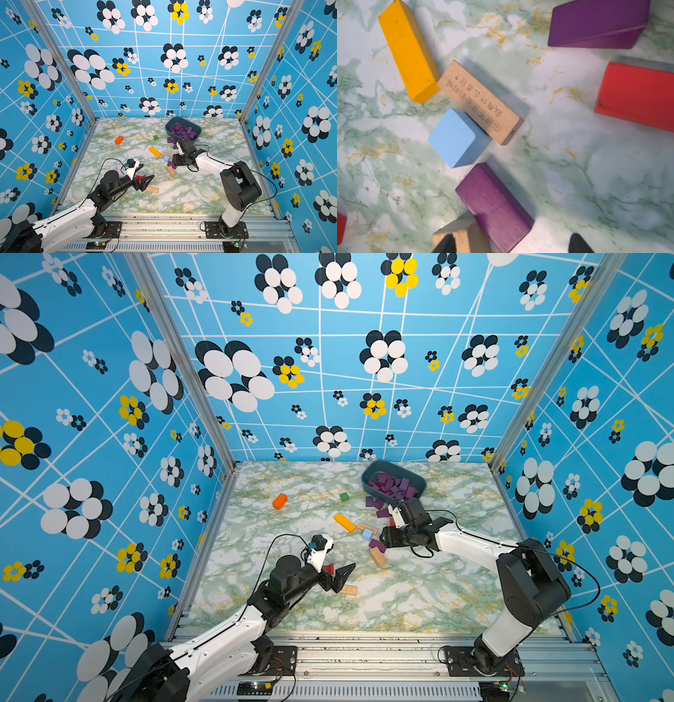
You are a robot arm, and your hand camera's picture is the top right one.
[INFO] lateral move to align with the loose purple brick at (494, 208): Left 10 mm.
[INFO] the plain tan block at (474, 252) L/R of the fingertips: Left.
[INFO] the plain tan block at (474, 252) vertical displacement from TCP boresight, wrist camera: Down 43 mm.
